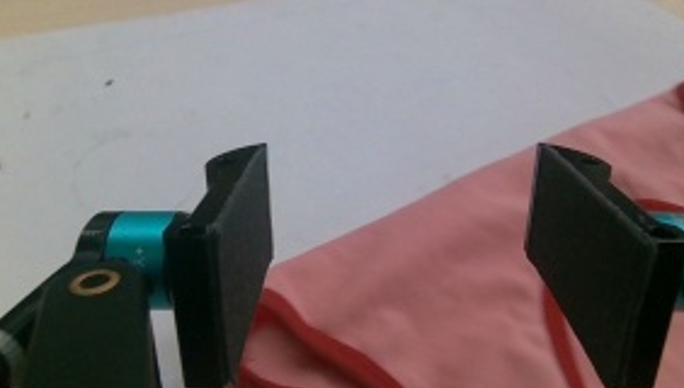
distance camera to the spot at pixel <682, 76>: 37 centimeters
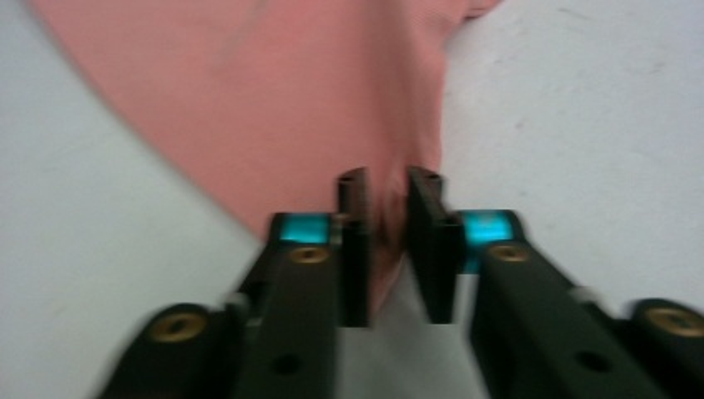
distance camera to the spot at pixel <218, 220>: 12 centimeters
